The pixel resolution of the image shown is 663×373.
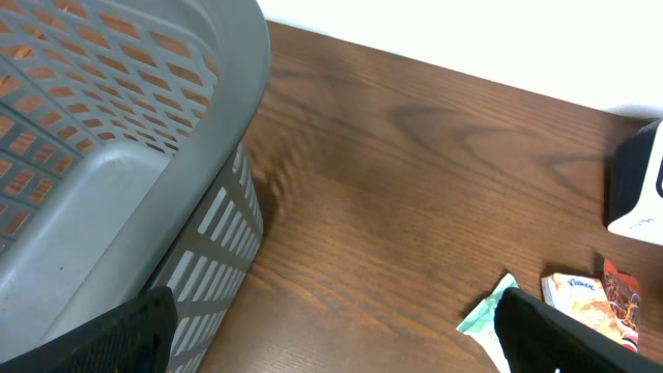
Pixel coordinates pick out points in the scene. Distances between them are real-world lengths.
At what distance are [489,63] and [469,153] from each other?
123 mm

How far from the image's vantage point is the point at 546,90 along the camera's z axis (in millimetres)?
443

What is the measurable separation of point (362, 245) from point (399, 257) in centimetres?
4.4

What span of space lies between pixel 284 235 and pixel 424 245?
159 mm

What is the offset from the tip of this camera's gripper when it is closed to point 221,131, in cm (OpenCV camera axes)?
(-4.3, -5.6, 3.6)

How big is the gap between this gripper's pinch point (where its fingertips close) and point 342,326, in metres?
0.280

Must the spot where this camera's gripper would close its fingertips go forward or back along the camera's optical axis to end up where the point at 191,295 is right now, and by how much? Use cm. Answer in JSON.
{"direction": "forward", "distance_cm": 11.4}

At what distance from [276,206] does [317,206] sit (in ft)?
0.159

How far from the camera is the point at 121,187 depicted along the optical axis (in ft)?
1.229

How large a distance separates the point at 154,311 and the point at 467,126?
424mm

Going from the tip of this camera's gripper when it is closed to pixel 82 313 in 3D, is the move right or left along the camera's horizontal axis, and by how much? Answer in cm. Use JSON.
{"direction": "left", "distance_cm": 7.9}

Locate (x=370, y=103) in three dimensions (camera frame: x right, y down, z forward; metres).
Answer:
(0.048, -0.112, 0.446)

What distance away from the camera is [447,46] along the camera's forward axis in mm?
430

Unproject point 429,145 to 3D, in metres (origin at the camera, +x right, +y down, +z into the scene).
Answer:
(0.120, -0.053, 0.424)

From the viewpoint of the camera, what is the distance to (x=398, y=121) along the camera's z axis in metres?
0.436

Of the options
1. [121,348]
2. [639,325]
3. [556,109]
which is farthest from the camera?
[556,109]

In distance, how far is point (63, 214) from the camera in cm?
35.8

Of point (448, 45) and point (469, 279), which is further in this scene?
point (448, 45)

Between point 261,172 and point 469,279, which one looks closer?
point 469,279

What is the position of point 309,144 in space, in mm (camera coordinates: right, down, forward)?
(-31, -54, 424)

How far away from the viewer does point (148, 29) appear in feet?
0.653

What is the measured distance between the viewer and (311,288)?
364 millimetres

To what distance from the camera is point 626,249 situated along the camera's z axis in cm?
37.9

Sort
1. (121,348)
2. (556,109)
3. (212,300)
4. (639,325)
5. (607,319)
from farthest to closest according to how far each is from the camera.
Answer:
(556,109) > (639,325) > (607,319) > (212,300) > (121,348)

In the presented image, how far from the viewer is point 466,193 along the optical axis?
0.403m

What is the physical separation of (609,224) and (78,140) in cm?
59.5
